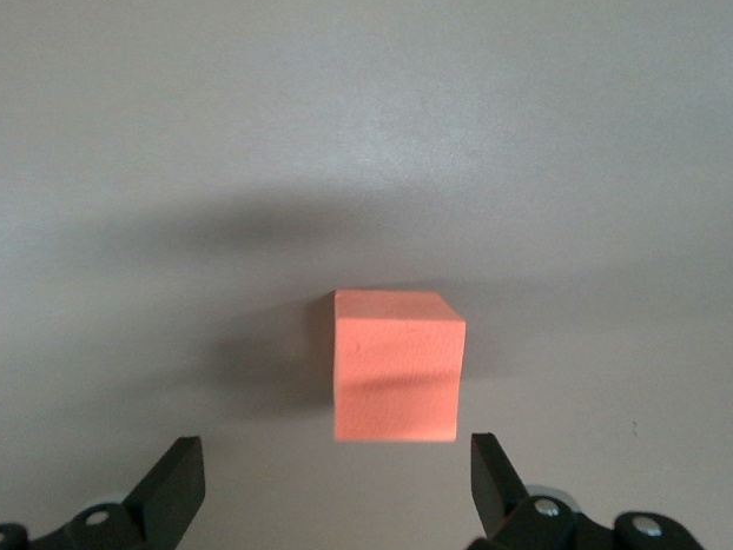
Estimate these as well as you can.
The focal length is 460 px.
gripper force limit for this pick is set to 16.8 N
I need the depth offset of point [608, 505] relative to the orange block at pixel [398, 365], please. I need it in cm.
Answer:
9.3 cm
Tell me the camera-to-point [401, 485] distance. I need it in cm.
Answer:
29.3 cm
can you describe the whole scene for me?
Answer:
an orange-pink block sits on a plain grey surface, with soft shadows around it. two black gripper fingers with metal screws come in from the bottom corners, open and not touching the block.
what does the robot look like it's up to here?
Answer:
it looks like the gripper is lining up with an object on the surface, probably to pick it up.
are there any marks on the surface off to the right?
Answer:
yes, there are a couple of tiny dark specks on the otherwise plain surface.
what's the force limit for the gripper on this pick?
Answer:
16.8 N
